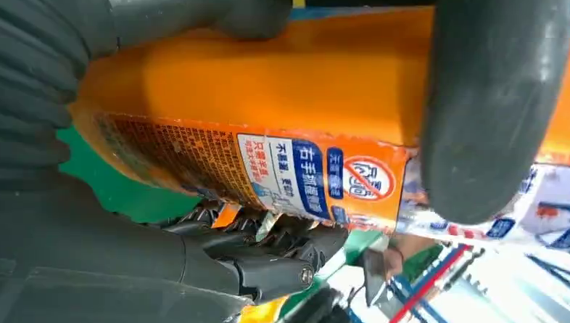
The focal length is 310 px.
> i need the depth for the point at (259,83)
(Unit: inches) No need to be exact.
4 in
> The bottle at (267,71) — depth, in inches? No need to be exact.
4 in
> Estimate depth: the point at (268,75). (Unit: inches) No need to be exact.
4 in
> Compute the norm of the vector from the point at (381,127) to the point at (237,96). (Unit: inches) No need to be exact.
2 in
